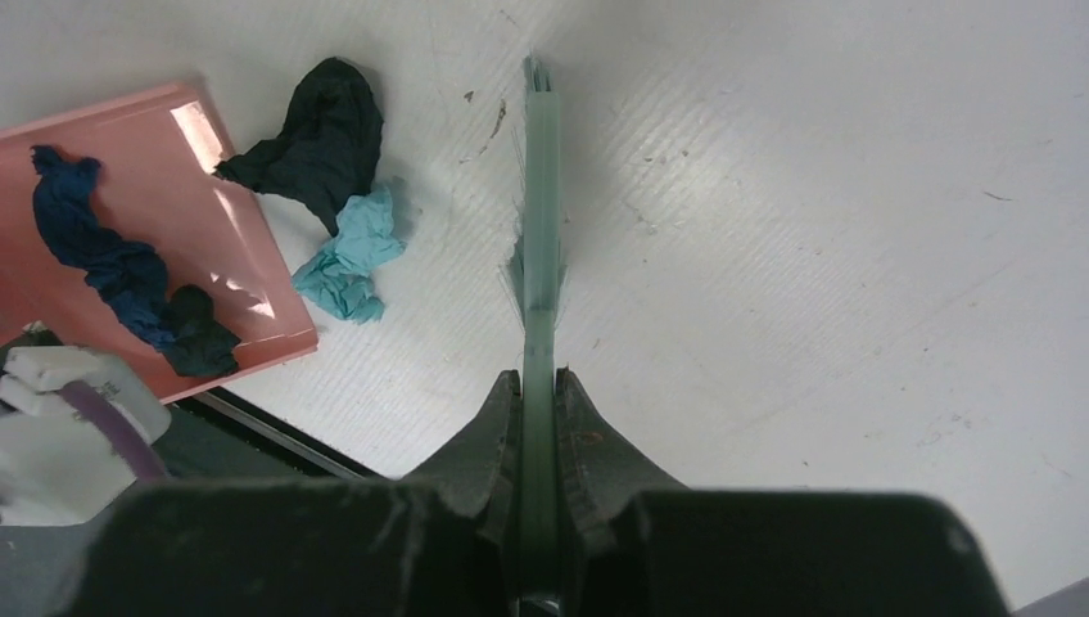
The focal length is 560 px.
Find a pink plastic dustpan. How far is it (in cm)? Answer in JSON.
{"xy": [153, 134], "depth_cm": 26.4}
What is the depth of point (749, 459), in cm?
33.9
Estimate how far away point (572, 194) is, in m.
0.27
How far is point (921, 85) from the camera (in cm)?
23.3
